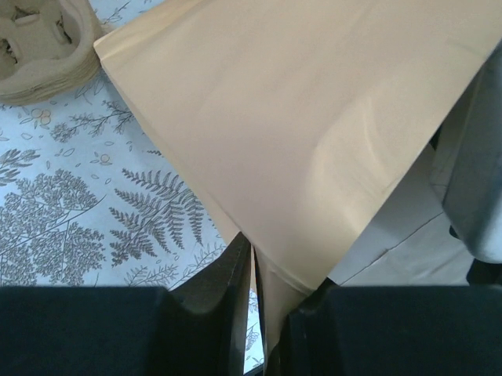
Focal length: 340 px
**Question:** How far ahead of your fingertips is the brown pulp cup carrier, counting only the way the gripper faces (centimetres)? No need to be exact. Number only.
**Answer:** 19

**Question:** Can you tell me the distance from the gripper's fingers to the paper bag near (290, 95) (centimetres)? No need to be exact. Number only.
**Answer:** 6

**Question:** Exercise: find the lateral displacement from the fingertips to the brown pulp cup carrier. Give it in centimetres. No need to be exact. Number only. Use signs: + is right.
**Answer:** -21

